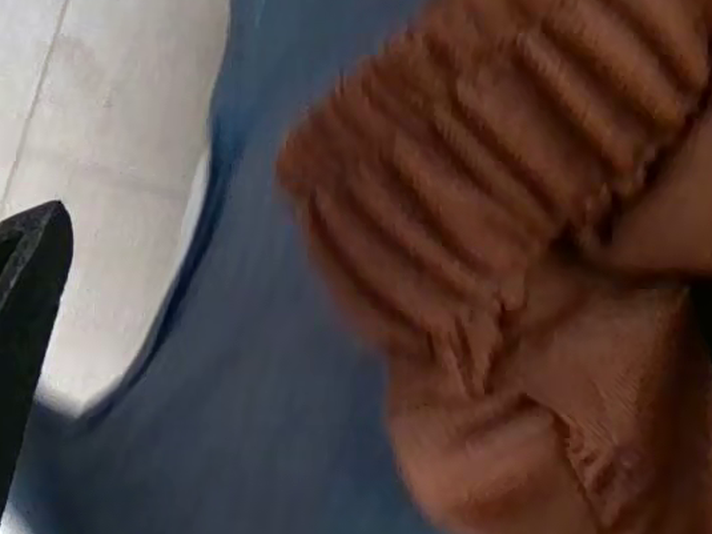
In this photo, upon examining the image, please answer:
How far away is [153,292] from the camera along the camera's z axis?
665 millimetres

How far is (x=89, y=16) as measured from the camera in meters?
0.621

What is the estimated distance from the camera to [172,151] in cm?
65.8

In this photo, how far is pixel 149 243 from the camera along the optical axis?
66.3 cm

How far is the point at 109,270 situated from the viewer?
2.149 feet
